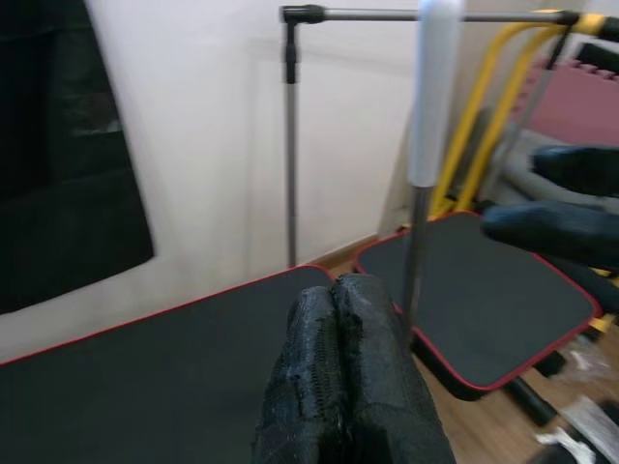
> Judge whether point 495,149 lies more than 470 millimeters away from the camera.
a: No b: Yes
b
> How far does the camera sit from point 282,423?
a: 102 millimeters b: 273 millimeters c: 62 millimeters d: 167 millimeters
c
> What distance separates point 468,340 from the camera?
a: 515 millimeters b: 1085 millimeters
a
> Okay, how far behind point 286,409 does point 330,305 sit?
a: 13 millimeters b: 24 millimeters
b
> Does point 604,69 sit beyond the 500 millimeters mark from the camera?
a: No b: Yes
b
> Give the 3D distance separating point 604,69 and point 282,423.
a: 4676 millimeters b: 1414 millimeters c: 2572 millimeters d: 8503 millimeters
b
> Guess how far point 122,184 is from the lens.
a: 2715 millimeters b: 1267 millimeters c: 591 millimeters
c
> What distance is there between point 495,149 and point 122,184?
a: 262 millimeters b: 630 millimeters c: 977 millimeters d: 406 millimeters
c
